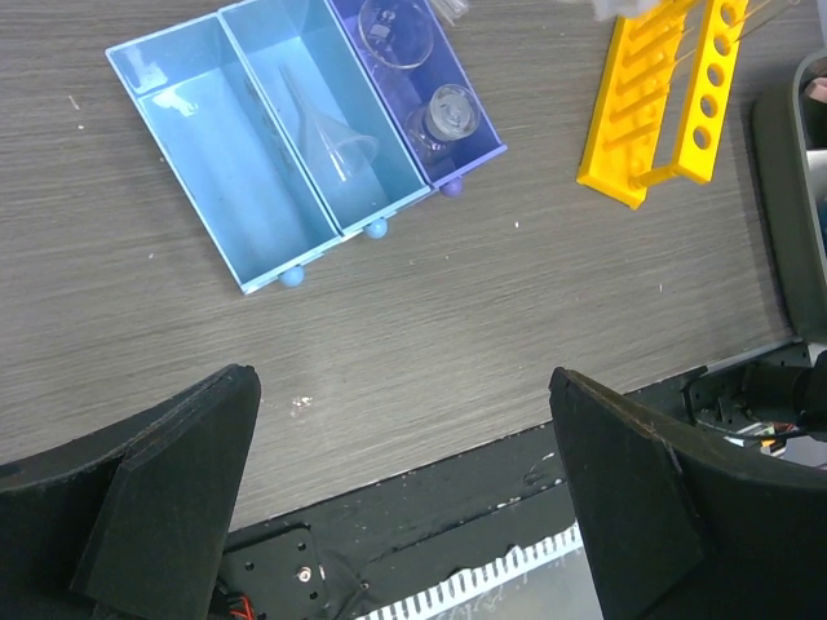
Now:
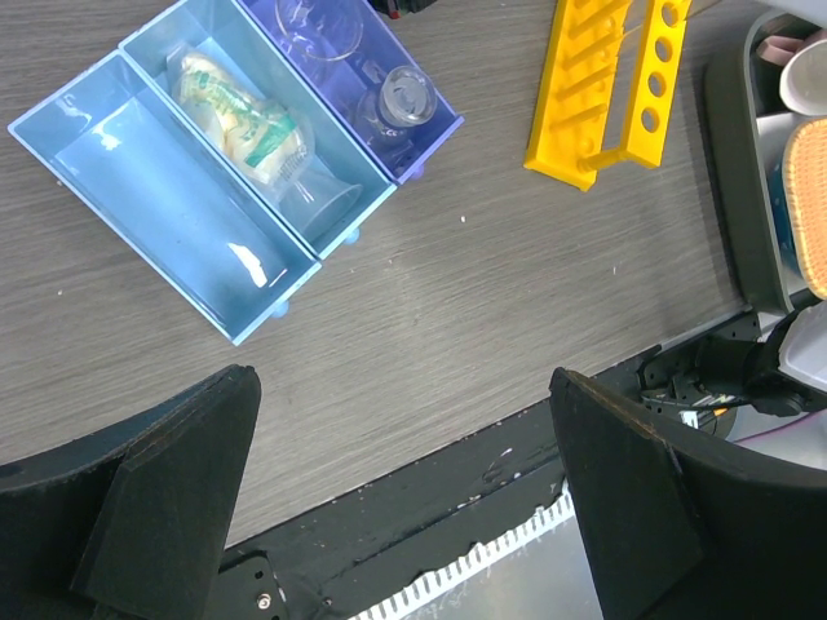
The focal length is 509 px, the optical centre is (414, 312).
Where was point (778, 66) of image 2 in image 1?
[826, 105]
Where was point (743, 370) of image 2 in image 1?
[793, 396]
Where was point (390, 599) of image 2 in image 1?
[426, 593]
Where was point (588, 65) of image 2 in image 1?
[640, 90]
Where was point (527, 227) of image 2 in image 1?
[577, 238]
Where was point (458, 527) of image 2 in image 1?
[496, 527]
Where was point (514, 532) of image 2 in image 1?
[553, 540]
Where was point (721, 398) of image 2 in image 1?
[771, 427]
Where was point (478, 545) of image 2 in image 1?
[516, 549]
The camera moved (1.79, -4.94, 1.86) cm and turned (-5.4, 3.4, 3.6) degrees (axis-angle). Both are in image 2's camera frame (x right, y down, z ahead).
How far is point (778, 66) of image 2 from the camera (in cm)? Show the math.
In image 1: (826, 105)
Lens distortion: small
With the camera's turn undone = (826, 105) rotated by (5.4, -3.4, -3.6) degrees = (780, 33)
Parallax in y = 33 - 66 = -33 px
Pixels from centre = 33 - 312 = -279 px
Depth = (focal length × move down - pixels from centre × move ahead) / parallax = (509 × (-4.94) - (-279) × 1.86) / (-33) = (-2514.46 - (-518.94)) / (-33) = -1995.52 / (-33) = 60.5 cm
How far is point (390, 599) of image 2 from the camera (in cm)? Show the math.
In image 1: (426, 593)
Lens distortion: small
With the camera's turn undone = (426, 593) rotated by (5.4, -3.4, -3.6) degrees = (411, 533)
Parallax in y = 533 - 599 = -66 px
Pixels from centre = 533 - 312 = 221 px
Depth = (focal length × move down - pixels from centre × move ahead) / parallax = (509 × (-4.94) - 221 × 1.86) / (-66) = (-2514.46 - 411.06) / (-66) = -2925.52 / (-66) = 44.3 cm
